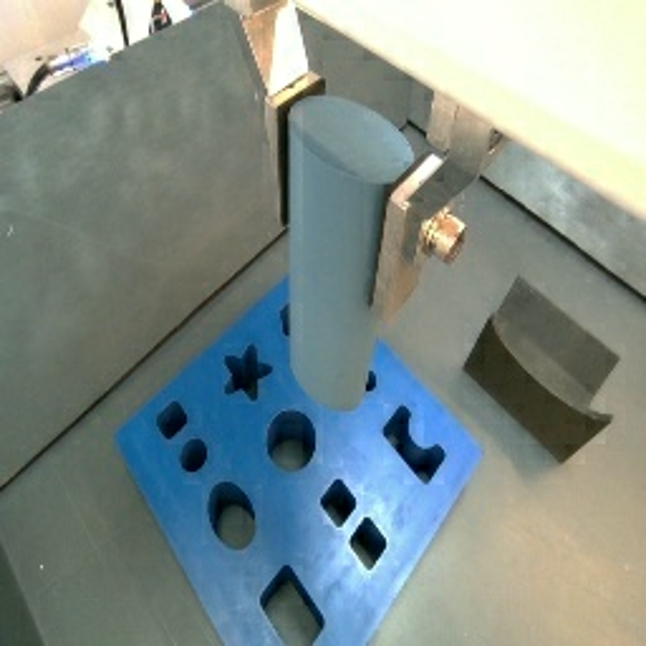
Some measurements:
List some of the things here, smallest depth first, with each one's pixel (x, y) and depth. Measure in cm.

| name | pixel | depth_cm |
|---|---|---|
| blue shape sorter board | [261, 490] | 31.8 |
| dark gray curved block | [531, 357] | 42.2 |

